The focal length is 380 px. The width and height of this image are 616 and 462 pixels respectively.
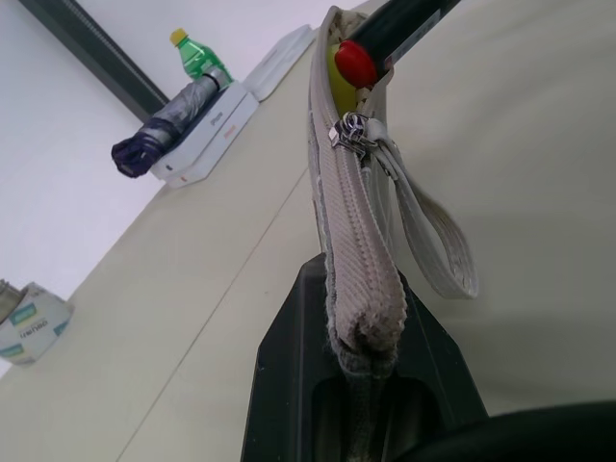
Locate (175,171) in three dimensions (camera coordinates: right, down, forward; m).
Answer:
(-0.183, -0.086, 0.531)

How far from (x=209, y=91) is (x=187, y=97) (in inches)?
1.60

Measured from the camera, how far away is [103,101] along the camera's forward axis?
2.845 ft

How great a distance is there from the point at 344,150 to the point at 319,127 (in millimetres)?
15

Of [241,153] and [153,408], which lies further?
[241,153]

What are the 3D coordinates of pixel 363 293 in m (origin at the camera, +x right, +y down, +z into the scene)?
(0.009, 0.010, 0.060)

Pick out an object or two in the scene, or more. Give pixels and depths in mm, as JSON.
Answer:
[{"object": "pouch", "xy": [352, 222], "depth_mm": 68}]

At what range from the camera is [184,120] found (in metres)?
0.550

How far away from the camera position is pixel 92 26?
0.793 meters

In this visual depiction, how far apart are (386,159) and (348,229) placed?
30mm

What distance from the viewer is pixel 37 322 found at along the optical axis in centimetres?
46.2

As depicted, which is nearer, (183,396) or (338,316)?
(338,316)

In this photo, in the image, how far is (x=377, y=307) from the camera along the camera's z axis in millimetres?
59

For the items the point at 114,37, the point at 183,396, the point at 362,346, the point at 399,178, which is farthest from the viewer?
the point at 114,37

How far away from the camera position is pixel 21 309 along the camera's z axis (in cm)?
45.5

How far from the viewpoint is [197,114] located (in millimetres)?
576

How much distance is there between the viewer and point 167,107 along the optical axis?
553 mm

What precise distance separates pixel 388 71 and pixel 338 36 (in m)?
0.027
